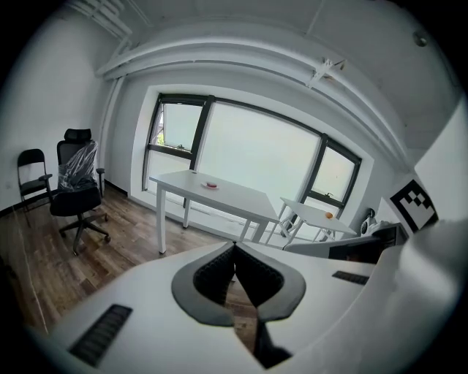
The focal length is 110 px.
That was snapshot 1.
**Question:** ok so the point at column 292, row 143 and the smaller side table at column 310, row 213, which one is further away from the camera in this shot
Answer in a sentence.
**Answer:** The point at column 292, row 143 is the more distant one.

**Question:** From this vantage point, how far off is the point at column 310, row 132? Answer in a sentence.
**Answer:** The point at column 310, row 132 sits about 127 cm away.

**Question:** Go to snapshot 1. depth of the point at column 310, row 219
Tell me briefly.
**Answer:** Somewhere near 81 cm.

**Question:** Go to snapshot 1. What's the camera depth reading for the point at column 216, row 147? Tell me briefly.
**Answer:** Roughly 147 cm from the viewpoint.

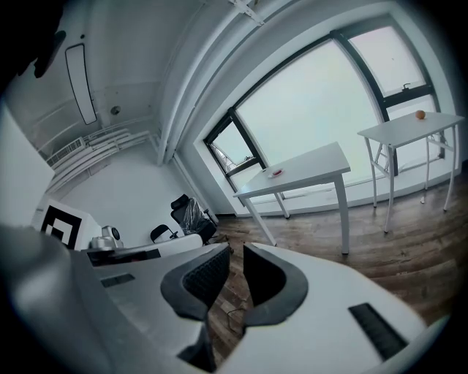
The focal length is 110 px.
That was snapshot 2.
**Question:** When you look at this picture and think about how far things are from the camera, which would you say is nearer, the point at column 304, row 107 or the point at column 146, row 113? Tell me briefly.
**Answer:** Should be the point at column 304, row 107.

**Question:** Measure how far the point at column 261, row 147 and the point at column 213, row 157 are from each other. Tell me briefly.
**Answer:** About 105 cm.

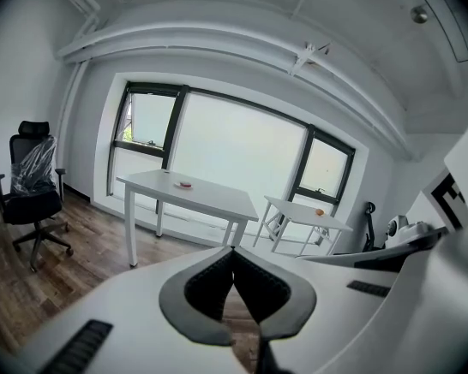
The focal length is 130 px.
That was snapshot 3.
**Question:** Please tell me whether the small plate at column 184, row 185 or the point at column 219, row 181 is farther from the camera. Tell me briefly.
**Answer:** the point at column 219, row 181

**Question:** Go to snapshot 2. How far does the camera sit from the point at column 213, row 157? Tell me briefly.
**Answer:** Depth: 222 cm.

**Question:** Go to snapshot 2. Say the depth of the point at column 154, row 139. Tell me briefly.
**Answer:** Maybe 220 cm.

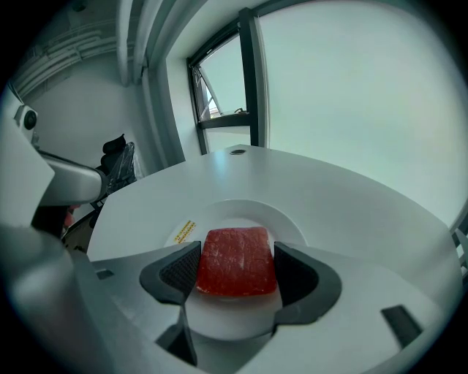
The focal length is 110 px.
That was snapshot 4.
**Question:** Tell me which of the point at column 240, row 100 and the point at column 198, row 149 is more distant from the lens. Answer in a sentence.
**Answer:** I'd go with the point at column 198, row 149.

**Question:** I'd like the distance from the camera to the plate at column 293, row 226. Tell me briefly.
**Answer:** Maybe 11 cm.

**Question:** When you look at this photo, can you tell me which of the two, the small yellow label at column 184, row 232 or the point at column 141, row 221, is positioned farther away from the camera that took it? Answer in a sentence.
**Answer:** The point at column 141, row 221 is more distant.

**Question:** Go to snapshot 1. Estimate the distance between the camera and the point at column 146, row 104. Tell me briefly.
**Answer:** 113 cm, roughly.

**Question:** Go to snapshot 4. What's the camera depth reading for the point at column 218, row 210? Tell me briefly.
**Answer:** Around 15 cm.

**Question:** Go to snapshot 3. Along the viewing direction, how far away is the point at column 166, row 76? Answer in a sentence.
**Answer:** Its depth is about 104 cm.

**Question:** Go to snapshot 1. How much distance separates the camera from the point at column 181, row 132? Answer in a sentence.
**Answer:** The camera is 160 cm from the point at column 181, row 132.

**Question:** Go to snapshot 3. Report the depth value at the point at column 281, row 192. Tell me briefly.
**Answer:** Somewhere near 168 cm.

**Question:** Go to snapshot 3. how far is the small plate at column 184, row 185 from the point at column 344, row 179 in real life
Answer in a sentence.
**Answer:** They're about 219 cm apart.

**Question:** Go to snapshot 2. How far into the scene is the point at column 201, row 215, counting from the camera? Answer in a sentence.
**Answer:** Its depth is about 173 cm.

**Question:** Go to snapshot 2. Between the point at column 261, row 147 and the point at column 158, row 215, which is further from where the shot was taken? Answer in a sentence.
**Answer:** The more distant is the point at column 158, row 215.

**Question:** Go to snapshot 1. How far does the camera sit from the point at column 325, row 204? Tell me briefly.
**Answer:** 150 cm or so.

